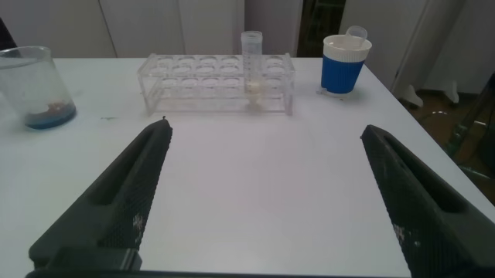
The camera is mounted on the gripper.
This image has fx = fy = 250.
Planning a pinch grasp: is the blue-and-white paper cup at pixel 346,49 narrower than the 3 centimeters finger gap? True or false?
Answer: false
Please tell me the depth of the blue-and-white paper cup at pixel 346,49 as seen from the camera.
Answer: I'd estimate 43.3 centimeters.
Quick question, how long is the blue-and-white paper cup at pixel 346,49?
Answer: It's about 10.5 centimeters long.
